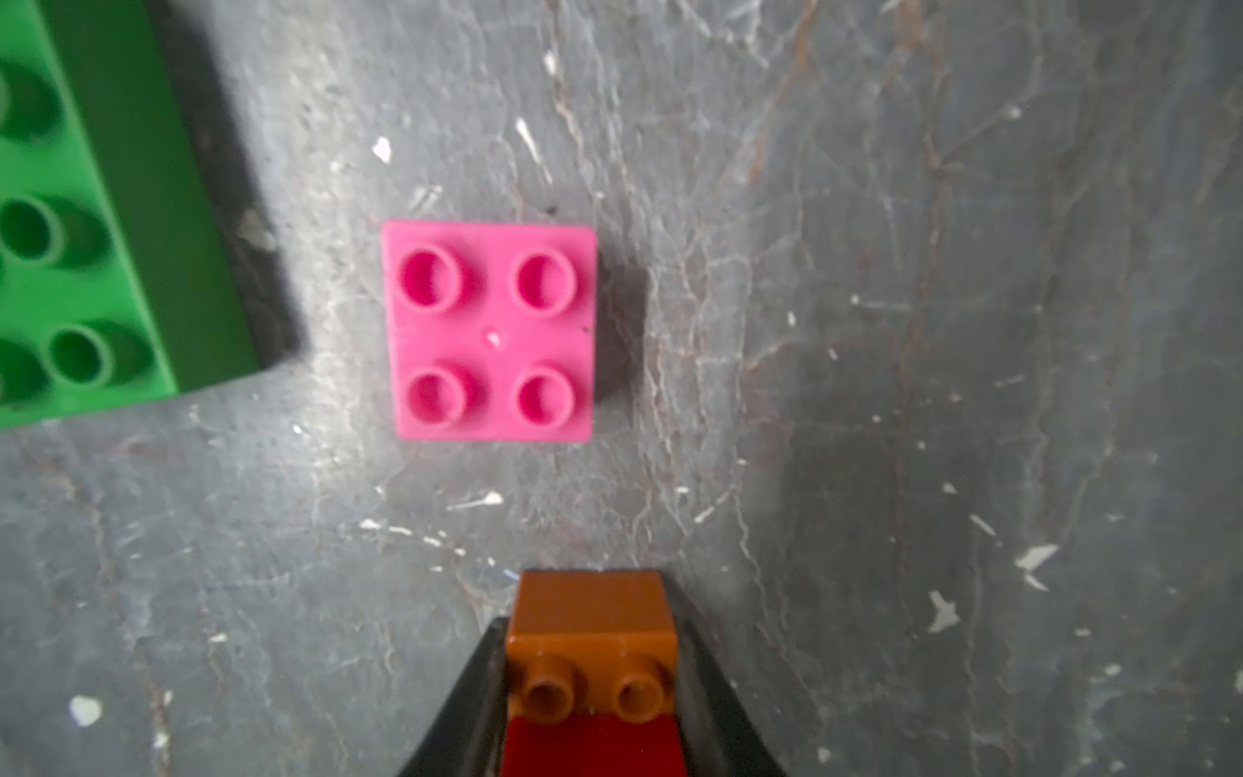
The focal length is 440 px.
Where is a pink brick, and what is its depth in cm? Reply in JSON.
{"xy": [489, 289], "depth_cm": 6.6}
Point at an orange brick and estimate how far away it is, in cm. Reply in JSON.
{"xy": [593, 638], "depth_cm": 8.0}
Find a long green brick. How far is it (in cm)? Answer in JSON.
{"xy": [123, 325], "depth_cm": 6.5}
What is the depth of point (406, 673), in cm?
10.2
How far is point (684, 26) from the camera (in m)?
0.077
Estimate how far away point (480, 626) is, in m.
0.100
